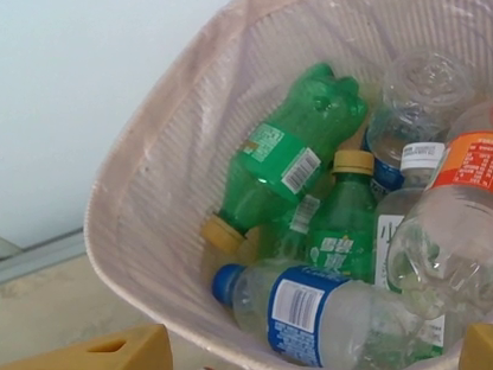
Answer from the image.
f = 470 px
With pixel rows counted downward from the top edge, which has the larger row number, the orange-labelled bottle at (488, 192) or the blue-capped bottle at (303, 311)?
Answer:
the blue-capped bottle
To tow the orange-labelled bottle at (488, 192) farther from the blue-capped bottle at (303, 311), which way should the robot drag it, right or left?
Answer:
right
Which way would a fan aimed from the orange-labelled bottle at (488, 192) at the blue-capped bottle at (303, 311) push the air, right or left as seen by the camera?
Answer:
left
